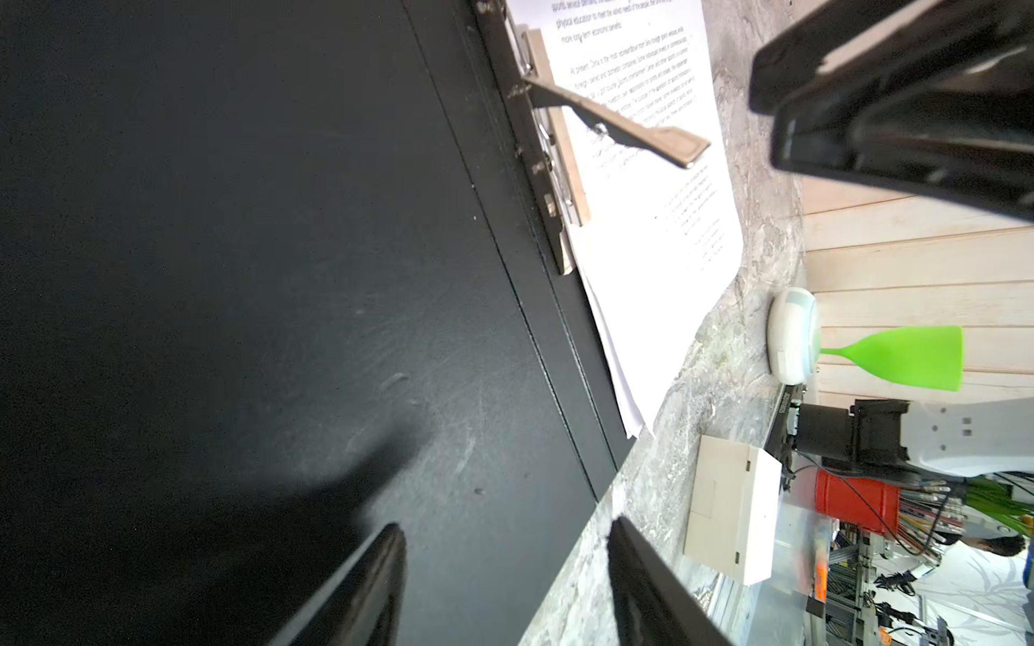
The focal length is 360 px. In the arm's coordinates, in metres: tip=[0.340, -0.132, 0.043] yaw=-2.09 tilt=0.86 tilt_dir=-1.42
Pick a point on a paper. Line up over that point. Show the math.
Paper: at (658, 245)
Going straight down, the gripper lands at: (437, 504)
Offset right in the image ≈ 0.152 m
Offset up in the image ≈ 0.103 m
Image right, in the arm's axes = (cos(yaw), sin(yaw)) = (cos(-2.09), sin(-2.09)) = (-0.496, -0.868)
Image up, in the arm's axes = (-sin(yaw), cos(yaw)) = (0.868, -0.496)
Move = offset right × image right + offset up × image up = 0.152 × (-0.496, -0.868) + 0.103 × (0.868, -0.496) = (0.014, -0.183) m
Goal = tip + move = (0.340, -0.132) + (0.014, -0.183) = (0.354, -0.315) m
Length of the move = √(0.014² + (-0.183)²) = 0.184 m
Lined up already (within 0.02 m)? 0.184 ≥ 0.02, so no
